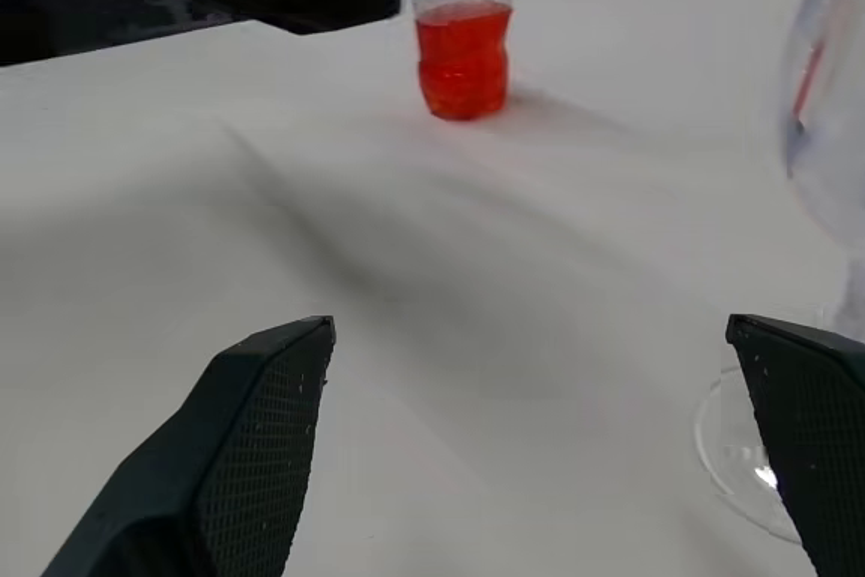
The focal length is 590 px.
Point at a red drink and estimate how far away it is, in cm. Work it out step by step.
Location: (461, 36)
Opposite edges: (463, 2), (469, 119)
Size in the image = sqrt((469 - 463)^2 + (119 - 2)^2) = 117 px
Real size ≈ 7.4 cm
Distance = focal length * real size / size in the image = 590 * 7.4 / 117 = 37.3 cm
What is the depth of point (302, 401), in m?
0.09
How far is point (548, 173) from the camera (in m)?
0.35
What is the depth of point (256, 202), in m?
0.34
